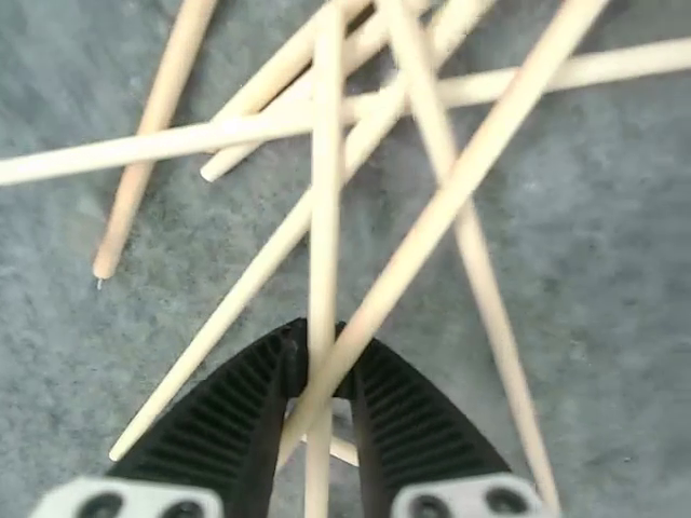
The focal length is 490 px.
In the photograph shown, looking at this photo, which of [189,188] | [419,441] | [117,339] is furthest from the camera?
[117,339]

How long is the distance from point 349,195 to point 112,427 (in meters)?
0.12

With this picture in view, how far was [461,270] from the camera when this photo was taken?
0.13m

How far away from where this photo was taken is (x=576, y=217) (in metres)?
0.12

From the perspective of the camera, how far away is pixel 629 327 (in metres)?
0.13

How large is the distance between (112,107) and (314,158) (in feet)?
0.16

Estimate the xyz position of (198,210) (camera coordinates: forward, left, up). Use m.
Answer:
(0.124, 0.040, 0.012)

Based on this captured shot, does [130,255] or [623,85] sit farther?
[130,255]

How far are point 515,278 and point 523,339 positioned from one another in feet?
0.07

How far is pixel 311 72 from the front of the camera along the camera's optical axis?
0.345 feet

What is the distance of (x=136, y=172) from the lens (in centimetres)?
11.9

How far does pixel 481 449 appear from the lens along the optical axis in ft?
0.29

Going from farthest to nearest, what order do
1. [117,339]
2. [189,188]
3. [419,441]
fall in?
[117,339] → [189,188] → [419,441]

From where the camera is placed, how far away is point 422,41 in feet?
0.33

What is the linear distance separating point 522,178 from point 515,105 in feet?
0.06

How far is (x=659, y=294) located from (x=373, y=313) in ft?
0.24

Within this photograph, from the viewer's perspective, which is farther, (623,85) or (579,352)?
(579,352)

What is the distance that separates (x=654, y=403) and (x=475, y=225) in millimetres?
79

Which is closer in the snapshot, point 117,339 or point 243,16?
point 243,16

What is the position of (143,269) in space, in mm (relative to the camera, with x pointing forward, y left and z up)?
(134, 58, -3)

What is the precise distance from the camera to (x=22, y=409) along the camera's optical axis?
0.17 meters

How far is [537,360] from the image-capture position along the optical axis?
0.14 meters

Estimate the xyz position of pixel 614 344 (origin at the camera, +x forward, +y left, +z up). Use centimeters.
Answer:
(13.2, -7.0, -2.3)
